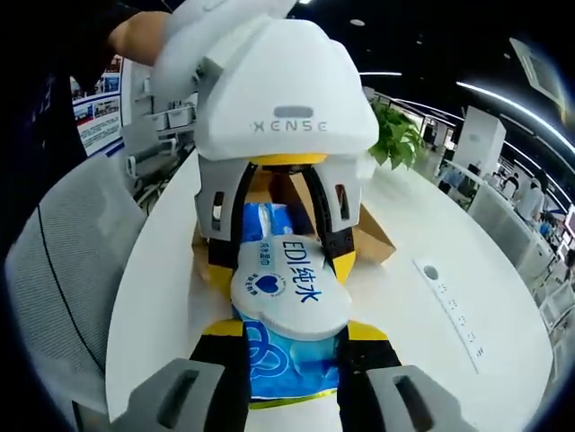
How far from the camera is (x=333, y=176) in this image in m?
0.114

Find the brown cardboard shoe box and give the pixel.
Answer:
(373, 237)

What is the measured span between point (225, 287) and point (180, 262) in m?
0.194

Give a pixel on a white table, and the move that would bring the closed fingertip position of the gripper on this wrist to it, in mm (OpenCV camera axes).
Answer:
(161,298), offset (-214, 45, 90)

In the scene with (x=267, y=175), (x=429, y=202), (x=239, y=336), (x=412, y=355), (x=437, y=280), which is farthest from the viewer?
(x=429, y=202)

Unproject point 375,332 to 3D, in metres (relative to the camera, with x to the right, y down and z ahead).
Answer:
(0.040, 0.052, 0.082)

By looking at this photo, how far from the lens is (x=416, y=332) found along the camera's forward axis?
0.723 feet

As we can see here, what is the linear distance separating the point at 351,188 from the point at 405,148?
51.2 centimetres

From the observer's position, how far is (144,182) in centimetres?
158.1

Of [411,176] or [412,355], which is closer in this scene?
[412,355]

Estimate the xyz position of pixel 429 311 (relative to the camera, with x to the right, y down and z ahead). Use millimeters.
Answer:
(233, 141, 249)

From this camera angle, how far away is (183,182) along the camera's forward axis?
0.494 metres

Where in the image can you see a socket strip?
[455,311]

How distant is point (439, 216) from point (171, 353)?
790mm

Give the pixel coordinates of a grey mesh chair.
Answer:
[64, 261]

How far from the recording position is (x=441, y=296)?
274 mm

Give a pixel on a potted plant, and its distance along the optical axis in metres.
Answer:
[394,139], 0.481 metres

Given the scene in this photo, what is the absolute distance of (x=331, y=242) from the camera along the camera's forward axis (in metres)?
0.137

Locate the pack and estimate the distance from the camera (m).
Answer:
[287, 292], 0.101 m

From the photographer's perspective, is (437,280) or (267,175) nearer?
(437,280)

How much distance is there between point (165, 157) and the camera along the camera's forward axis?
1.629m

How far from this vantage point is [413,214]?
50.2cm

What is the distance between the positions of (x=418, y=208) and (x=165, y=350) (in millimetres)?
730
